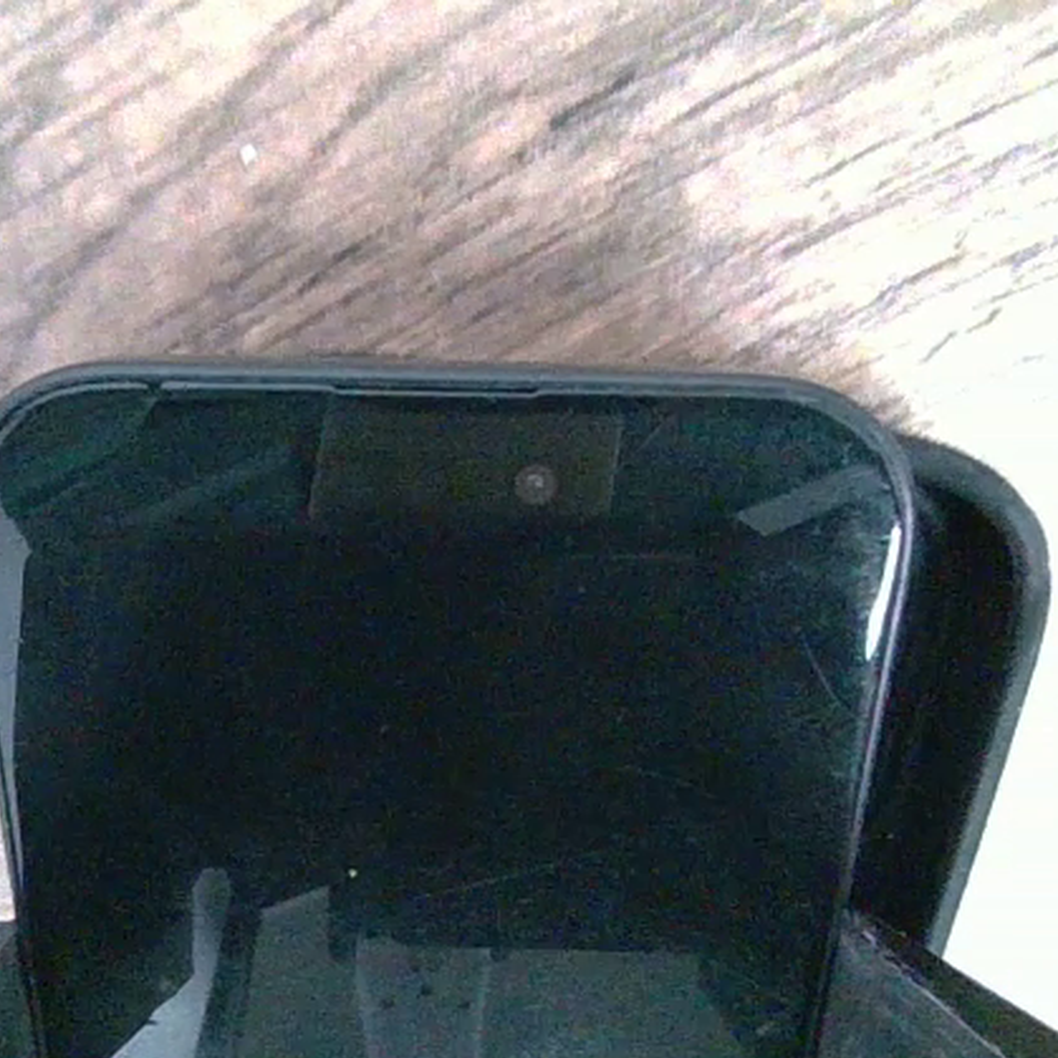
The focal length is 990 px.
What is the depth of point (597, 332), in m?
0.091
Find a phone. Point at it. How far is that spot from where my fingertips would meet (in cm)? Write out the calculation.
Where the fingertips would meet: pixel (423, 975), depth ≈ 9.5 cm
Phone: pixel (438, 705), depth ≈ 7.9 cm
Forward = object depth - fingertip depth = 7.9 - 9.5 = -1.6 cm
Right of the fingertips ≈ 0.1 cm
Down from the fingertips ≈ -2.7 cm
Total distance = √(forward² + right² + down²) = √((-1.6)² + 0.1² + (-2.7)²) = 3.1 cm
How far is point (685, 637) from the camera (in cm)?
7.7
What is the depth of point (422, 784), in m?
0.081
